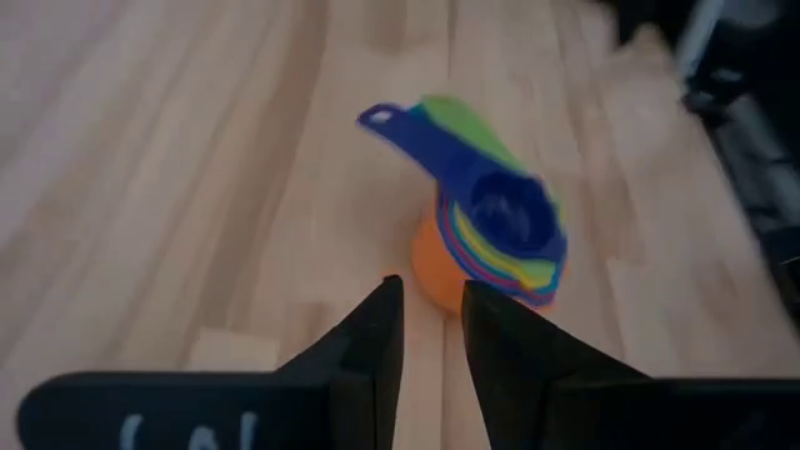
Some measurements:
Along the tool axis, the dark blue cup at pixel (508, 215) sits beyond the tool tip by 119mm.
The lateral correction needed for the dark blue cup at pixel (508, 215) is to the right.
